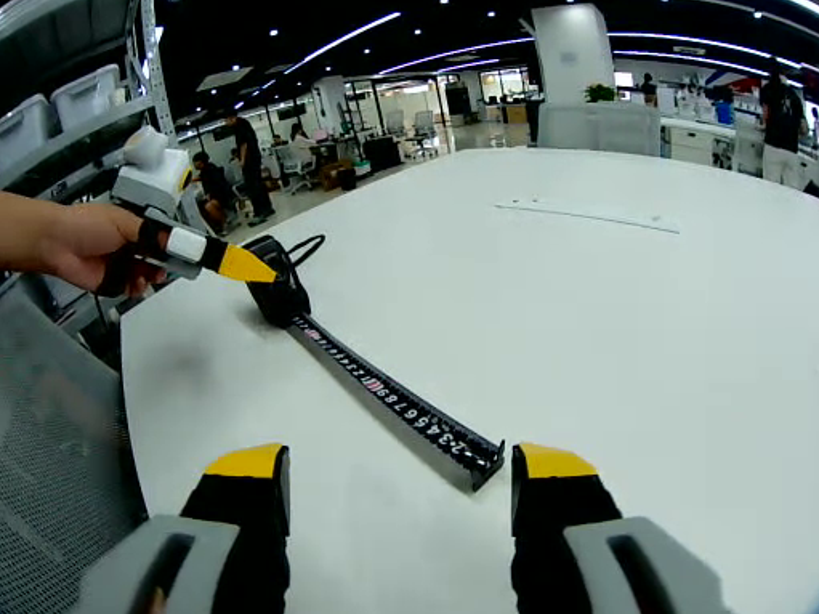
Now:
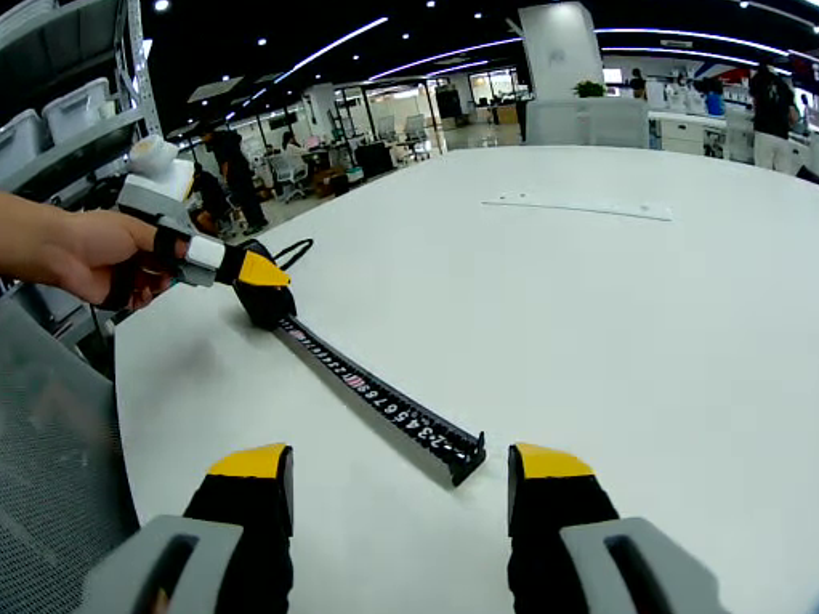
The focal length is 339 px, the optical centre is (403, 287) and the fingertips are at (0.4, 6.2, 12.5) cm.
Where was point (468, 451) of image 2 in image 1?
[488, 458]
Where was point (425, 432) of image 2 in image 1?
[445, 438]
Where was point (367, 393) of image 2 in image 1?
[387, 397]
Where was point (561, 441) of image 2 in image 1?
[564, 442]
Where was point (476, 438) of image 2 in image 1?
[497, 446]
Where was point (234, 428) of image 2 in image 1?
[245, 425]
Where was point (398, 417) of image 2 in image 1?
[418, 422]
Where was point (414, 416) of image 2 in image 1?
[434, 421]
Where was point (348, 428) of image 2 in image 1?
[366, 431]
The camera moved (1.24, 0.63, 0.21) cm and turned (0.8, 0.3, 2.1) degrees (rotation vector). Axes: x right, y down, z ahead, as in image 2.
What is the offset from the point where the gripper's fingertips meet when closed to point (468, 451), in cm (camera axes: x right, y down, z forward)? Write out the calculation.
Same point in image 1: (488, 458)
Lens distortion: too large to triangulate
Estimated depth ≈ 15.0 cm
Right of the camera ≈ 3.2 cm
Down from the camera ≈ 8.0 cm
Offset = (right, down, depth) - fingertips = (3.2, 8.0, 15.0) - (0.4, 6.2, 12.5) = (2.8, 1.8, 2.5) cm
Would closing now pinch that exact spot? no
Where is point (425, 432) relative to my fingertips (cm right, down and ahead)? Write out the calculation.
Same point in image 1: (445, 438)
Lens distortion: too large to triangulate
Estimated depth ≈ 17.1 cm
Right of the camera ≈ 1.2 cm
Down from the camera ≈ 7.8 cm
Offset = (right, down, depth) - fingertips = (1.2, 7.8, 17.1) - (0.4, 6.2, 12.5) = (0.8, 1.6, 4.6) cm
Would closing now pinch that exact spot? no
